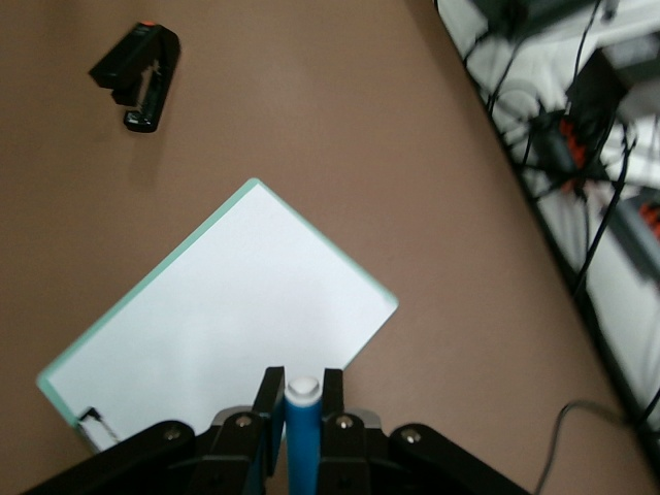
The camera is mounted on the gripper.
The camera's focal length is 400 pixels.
Distance from camera to the surface at 570,39 minus distance to the surface at 170,262: what is it in m? Answer: The surface at 570,39 is farther by 0.088 meters.
How far off is the surface at 462,328 from whoever took this picture in m? Answer: Depth: 0.409 meters.
Quick one: depth of the surface at 103,252 in m? Answer: It's 0.440 meters away.
